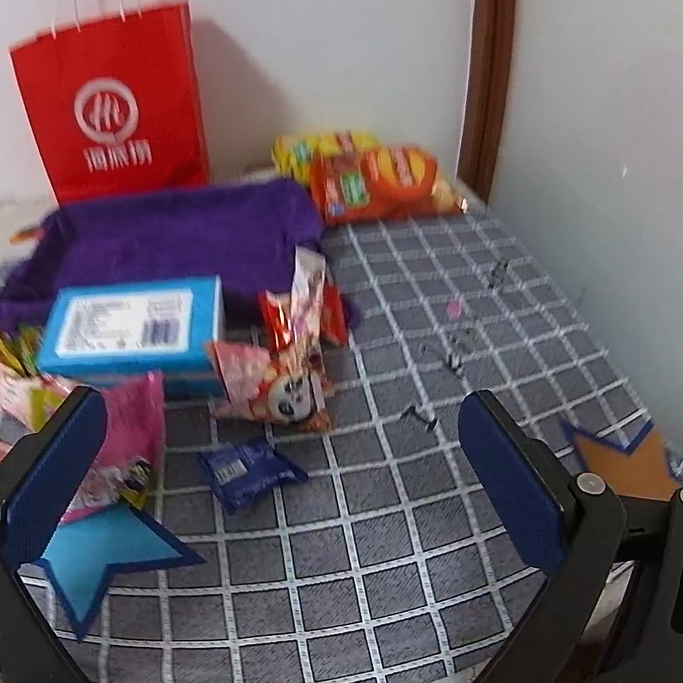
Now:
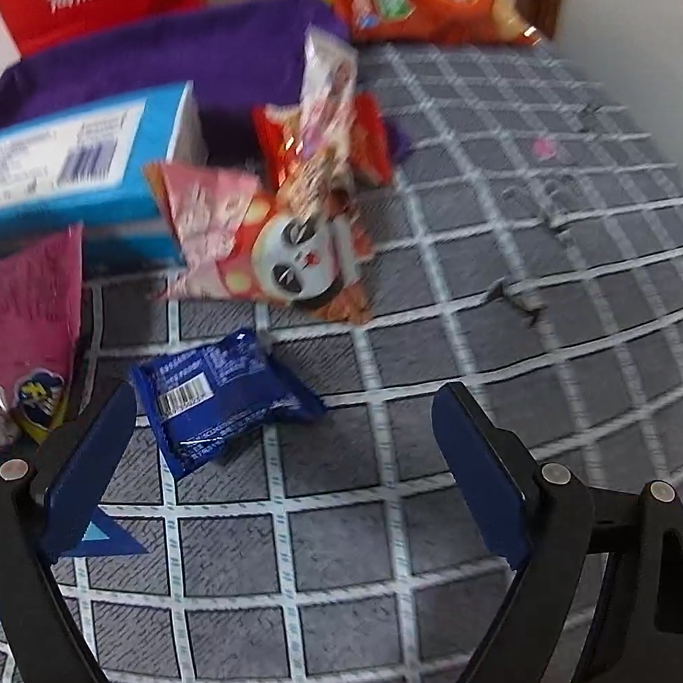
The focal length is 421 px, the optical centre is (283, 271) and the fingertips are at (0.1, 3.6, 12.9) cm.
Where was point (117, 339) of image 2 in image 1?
[176, 441]
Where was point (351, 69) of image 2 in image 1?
[322, 271]
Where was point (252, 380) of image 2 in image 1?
[268, 462]
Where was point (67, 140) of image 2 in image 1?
[139, 311]
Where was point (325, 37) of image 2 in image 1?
[306, 252]
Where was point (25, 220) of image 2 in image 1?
[119, 366]
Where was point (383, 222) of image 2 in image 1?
[340, 371]
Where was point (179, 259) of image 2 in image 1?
[219, 395]
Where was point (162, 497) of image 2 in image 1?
[216, 529]
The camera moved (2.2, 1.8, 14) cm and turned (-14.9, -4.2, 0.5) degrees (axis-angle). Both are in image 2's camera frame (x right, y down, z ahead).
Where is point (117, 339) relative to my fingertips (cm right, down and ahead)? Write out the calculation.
In image 1: (176, 441)
Lens distortion: large, but it has little effect on this depth
With the camera's turn undone = (176, 441) rotated by (14.9, 4.2, -0.5) degrees = (215, 322)
Disparity in x = 215 - 117 = 98 px
Pixels from centre = 215 - 283 = -68 px
Depth = (focal length * move right - pixels from centre * move ahead) / disparity = (421 * 2.2 - (-68) * 14) / 98 = (926.2 - (-952)) / 98 = 1878.2 / 98 = 19.2 cm
Right of the camera: about -8.1 cm
Down from the camera: about 3.3 cm
From the fingertips = (right, down, depth) - fingertips = (-8.1, 3.3, 19.2) - (0.1, 3.6, 12.9) = (-8.2, -0.3, 6.3) cm
Would closing now pinch that exact spot? no
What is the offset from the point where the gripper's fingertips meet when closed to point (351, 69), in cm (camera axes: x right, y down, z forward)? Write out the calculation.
In image 1: (322, 271)
Lens distortion: too large to triangulate
Depth: about 21.0 cm
Right of the camera: about 3.7 cm
Down from the camera: about -11.1 cm
From the fingertips = (right, down, depth) - fingertips = (3.7, -11.1, 21.0) - (0.1, 3.6, 12.9) = (3.6, -14.7, 8.1) cm
Would closing now pinch that exact spot? no
